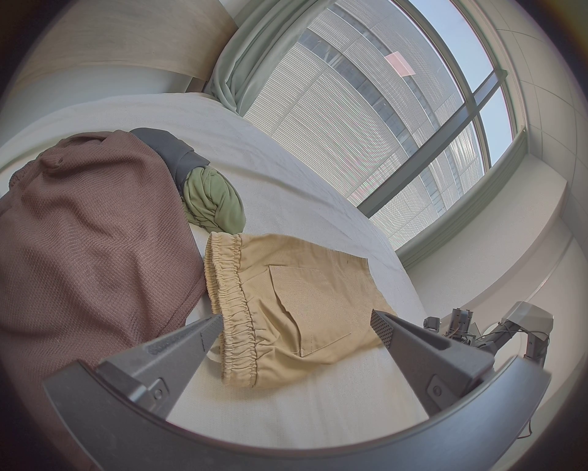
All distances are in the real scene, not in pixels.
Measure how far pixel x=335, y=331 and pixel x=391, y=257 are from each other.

102.8 cm

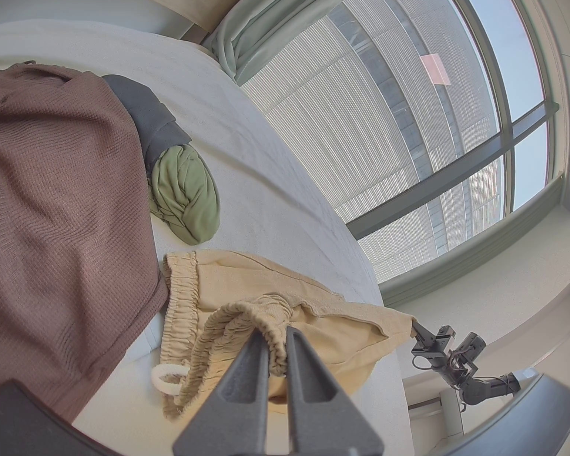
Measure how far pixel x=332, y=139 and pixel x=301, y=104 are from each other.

29.9 cm

